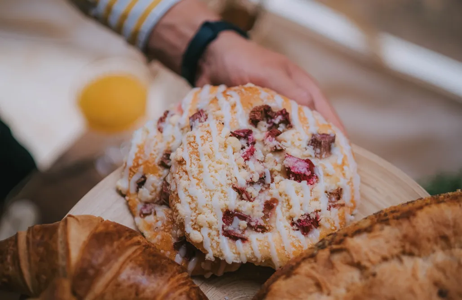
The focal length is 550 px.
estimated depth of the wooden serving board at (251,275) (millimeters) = 340
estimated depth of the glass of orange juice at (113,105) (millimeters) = 603
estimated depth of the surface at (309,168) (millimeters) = 330
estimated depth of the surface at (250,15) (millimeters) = 621
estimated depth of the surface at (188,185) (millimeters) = 319
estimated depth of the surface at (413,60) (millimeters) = 613
